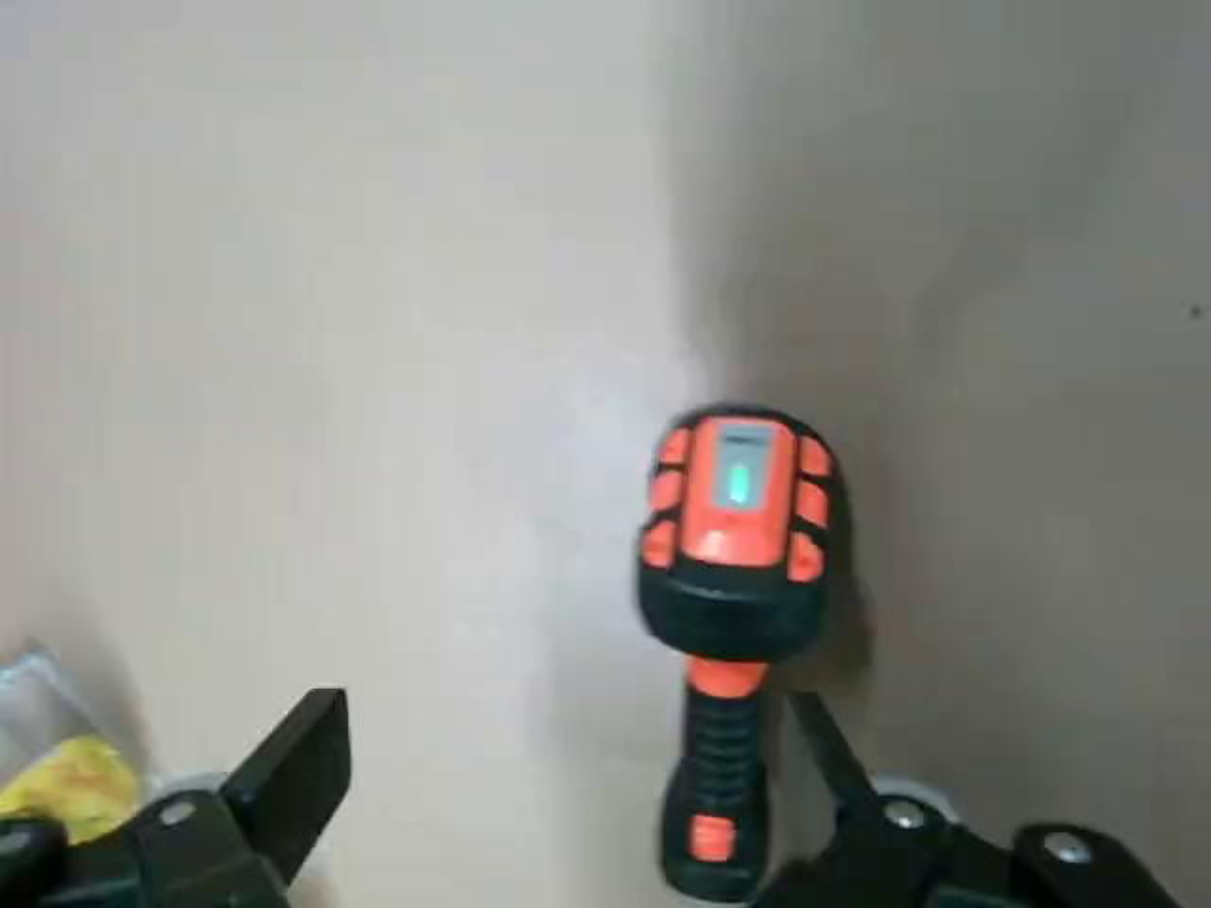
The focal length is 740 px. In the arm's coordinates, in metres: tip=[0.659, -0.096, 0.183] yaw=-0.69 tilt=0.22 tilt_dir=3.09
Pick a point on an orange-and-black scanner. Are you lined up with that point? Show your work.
Orange-and-black scanner: at (746, 487)
Where the gripper would land: (647, 527)
Gap right in the image ≈ 0.034 m
Gap up in the image ≈ 0.015 m
Image right, in the arm's axes = (cos(yaw), sin(yaw)) = (cos(-0.69), sin(-0.69)) = (0.771, -0.637)
Image up, in the arm's axes = (-sin(yaw), cos(yaw)) = (0.637, 0.771)
Move = gap right · image right + gap up · image up = 0.034 · (0.771, -0.637) + 0.015 · (0.637, 0.771) = (0.036, -0.010) m
New position = tip + move = (0.659, -0.096) + (0.036, -0.010) = (0.695, -0.106) m
Distance to move = √(0.036² + (-0.010)²) = 0.037 m
Lined up (within 0.02 m)? 0.037 ≥ 0.02, so no
